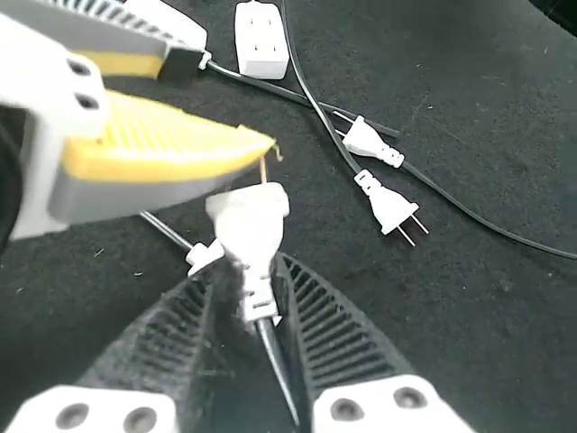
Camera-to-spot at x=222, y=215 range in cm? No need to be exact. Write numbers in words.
eleven centimetres
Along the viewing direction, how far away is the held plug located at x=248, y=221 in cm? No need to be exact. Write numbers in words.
eleven centimetres
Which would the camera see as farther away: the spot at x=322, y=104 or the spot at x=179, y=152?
the spot at x=322, y=104
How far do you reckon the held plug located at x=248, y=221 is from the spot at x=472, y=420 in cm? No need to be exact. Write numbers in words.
seventeen centimetres
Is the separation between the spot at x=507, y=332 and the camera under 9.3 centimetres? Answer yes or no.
no
